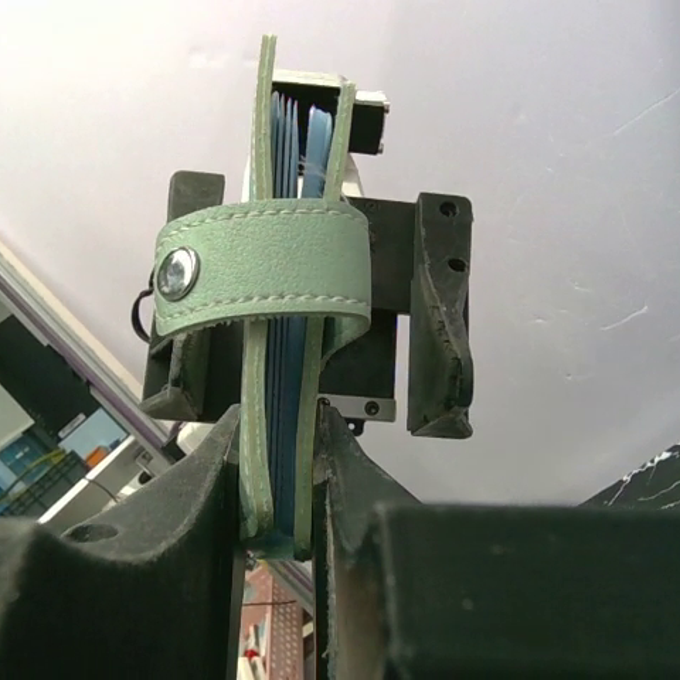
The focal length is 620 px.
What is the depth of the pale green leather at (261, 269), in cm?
11.3
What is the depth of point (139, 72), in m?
0.720
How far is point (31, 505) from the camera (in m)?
2.877
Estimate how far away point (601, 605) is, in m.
0.030
